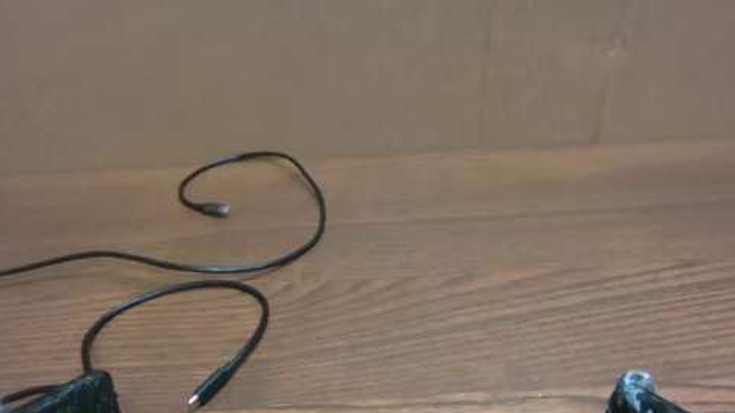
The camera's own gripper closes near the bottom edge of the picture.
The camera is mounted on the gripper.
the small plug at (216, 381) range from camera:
0.31 meters
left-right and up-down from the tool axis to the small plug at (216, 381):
left: 0.09 meters, then down: 0.15 meters
